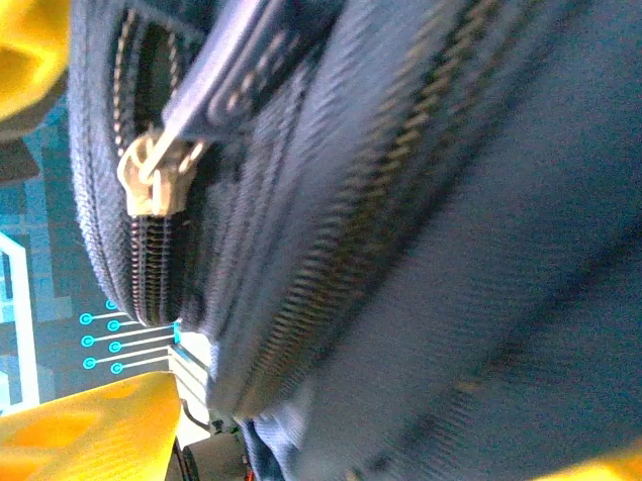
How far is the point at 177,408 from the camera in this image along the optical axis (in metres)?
0.095

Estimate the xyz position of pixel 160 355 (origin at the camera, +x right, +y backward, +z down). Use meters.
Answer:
(-0.278, -0.681, 0.199)

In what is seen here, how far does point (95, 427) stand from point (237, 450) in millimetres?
448

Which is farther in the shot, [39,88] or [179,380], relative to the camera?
[179,380]

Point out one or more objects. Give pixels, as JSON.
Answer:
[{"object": "zipper slider", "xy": [149, 174]}]

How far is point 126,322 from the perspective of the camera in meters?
0.651

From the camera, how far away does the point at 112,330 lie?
2.101 feet

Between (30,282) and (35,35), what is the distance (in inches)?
25.46

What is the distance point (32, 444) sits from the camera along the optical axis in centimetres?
6.9

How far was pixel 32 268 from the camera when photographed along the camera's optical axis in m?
0.576

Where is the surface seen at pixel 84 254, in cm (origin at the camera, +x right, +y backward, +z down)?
(-37.0, -61.3, 2.1)

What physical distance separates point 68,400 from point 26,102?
2.23 inches

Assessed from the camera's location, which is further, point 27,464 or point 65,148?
point 65,148

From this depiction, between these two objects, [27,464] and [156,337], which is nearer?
[27,464]

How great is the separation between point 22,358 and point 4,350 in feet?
0.084

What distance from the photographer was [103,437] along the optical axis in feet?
0.213

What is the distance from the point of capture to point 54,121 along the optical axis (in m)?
0.582

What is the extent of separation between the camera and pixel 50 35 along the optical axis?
0.209ft
